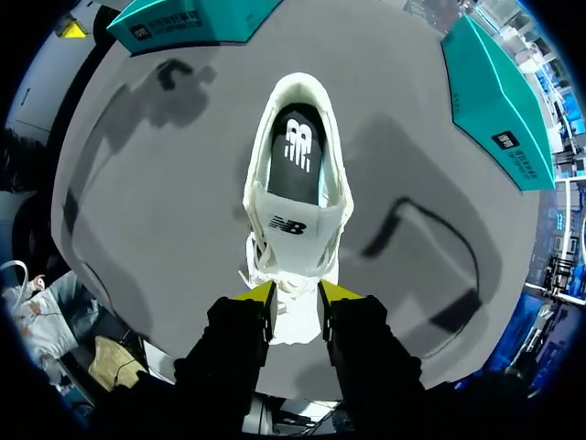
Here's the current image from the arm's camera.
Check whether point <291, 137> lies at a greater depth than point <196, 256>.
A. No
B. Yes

A.

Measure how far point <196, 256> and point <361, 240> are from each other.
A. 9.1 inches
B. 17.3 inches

A.

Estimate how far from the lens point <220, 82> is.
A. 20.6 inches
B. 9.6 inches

B.

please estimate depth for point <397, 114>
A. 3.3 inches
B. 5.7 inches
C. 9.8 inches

C.

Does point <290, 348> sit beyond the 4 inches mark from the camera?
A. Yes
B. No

A.

